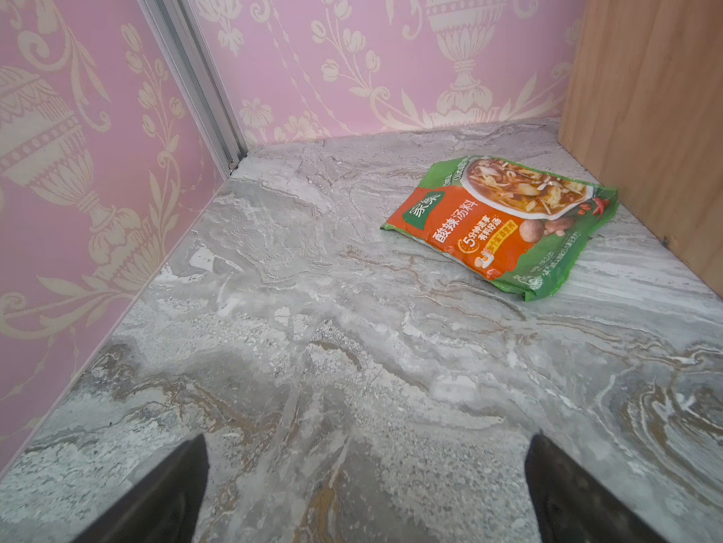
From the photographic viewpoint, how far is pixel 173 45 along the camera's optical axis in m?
0.39

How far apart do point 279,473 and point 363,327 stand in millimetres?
89

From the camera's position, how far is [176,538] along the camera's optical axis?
8.5 centimetres

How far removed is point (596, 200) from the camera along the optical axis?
242mm

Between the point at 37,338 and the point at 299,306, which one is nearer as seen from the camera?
the point at 299,306

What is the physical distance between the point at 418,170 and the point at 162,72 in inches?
12.49

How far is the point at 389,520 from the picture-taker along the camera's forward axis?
151mm

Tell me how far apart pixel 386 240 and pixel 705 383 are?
20.0 cm

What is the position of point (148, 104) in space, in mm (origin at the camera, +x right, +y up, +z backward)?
(-235, 173, -372)

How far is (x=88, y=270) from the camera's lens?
31.1 centimetres

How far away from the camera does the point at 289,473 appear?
171mm

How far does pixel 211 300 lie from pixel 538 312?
0.23m

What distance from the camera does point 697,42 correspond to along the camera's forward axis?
0.18 meters

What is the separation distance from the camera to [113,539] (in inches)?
2.56

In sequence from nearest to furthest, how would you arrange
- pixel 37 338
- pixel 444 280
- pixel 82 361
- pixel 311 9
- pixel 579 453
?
1. pixel 579 453
2. pixel 444 280
3. pixel 37 338
4. pixel 82 361
5. pixel 311 9

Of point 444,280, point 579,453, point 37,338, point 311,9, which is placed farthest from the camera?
point 311,9

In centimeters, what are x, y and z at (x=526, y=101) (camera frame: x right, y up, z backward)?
(19.4, 18.7, -39.0)

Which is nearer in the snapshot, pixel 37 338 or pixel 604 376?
pixel 604 376

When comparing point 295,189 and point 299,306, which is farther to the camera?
point 295,189

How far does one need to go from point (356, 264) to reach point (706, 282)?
0.22 metres

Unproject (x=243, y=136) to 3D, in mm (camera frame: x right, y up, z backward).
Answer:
(-171, 184, -490)

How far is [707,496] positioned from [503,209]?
174 millimetres

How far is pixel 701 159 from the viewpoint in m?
0.19
